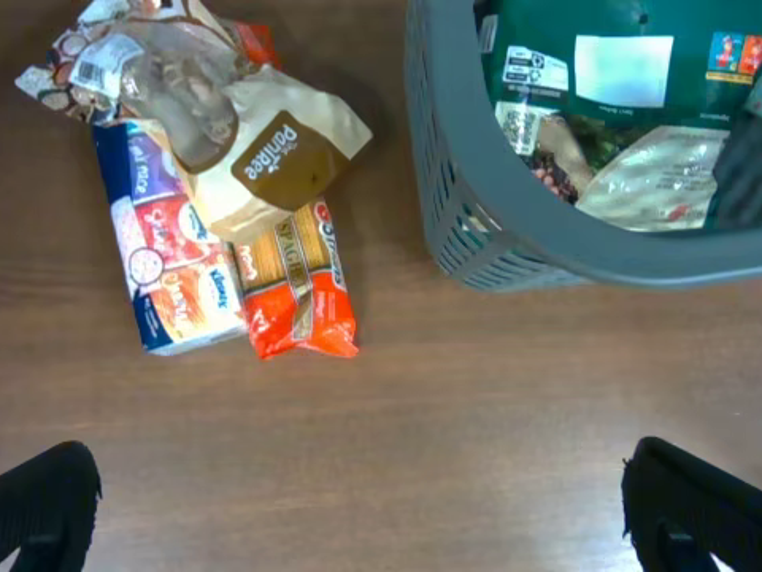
> How big is the sideways gap from the hand to the red-orange packet at (297,302), and which way? Report lengths in cm.
6.0 to the left
